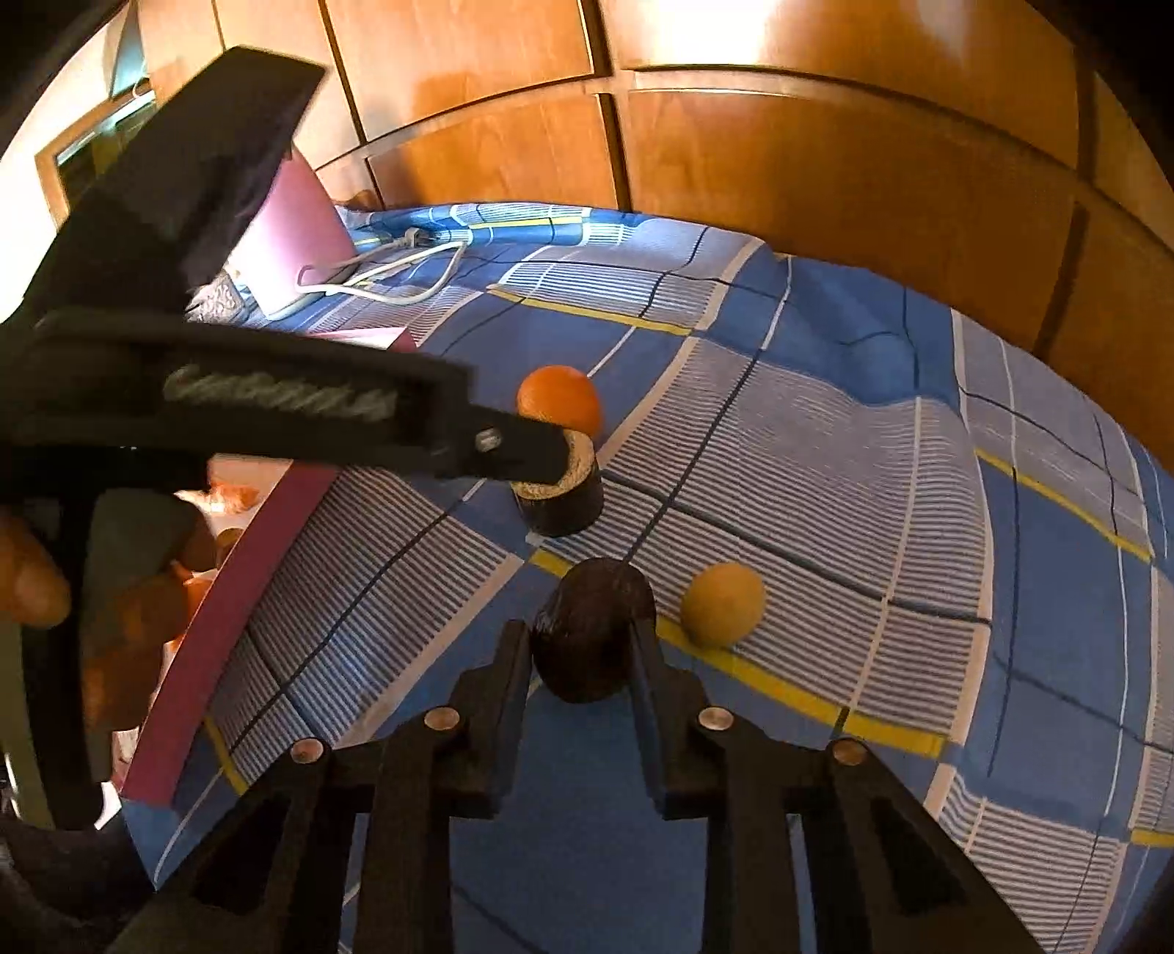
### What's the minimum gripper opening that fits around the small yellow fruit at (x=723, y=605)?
2.9 cm

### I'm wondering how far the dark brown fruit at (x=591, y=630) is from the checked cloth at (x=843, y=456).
14.1 cm

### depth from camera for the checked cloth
17.6 cm

